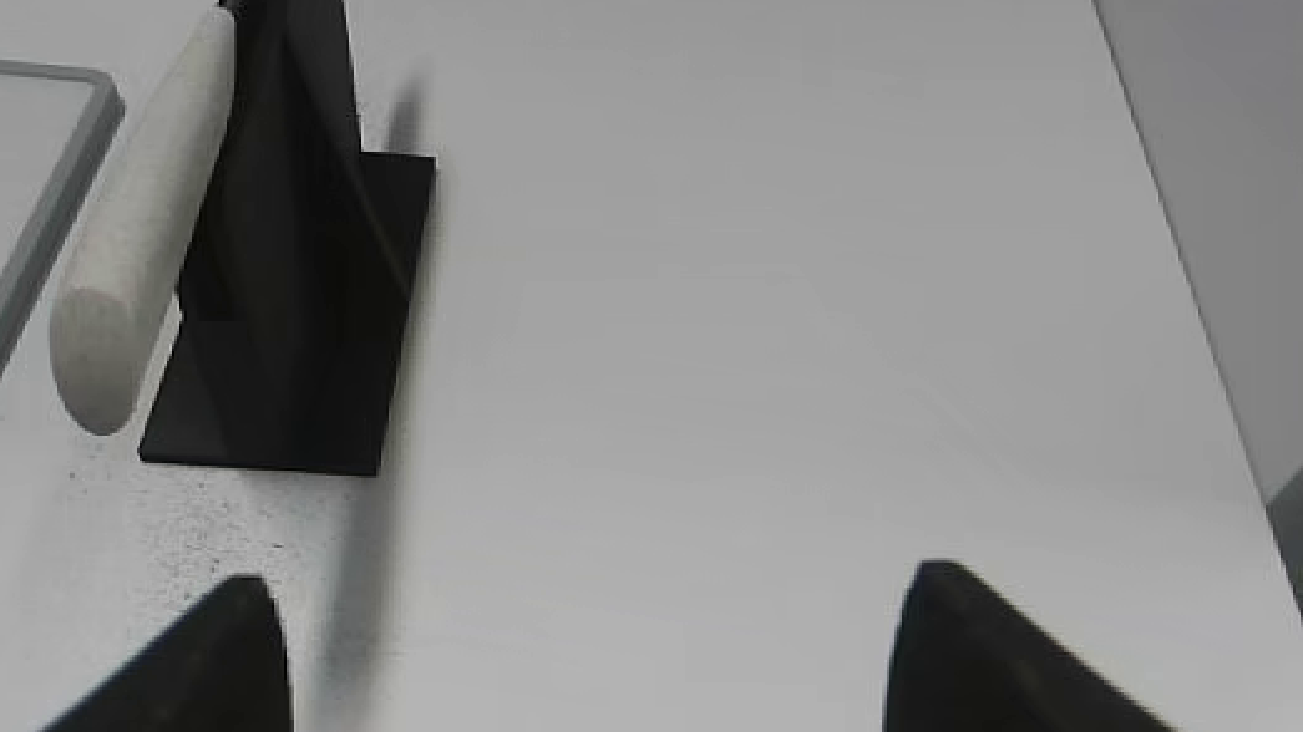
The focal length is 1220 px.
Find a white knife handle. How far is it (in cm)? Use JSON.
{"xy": [133, 247], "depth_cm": 26.0}
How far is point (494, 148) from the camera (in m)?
0.499
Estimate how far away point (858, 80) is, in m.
0.539
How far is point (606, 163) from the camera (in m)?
0.498
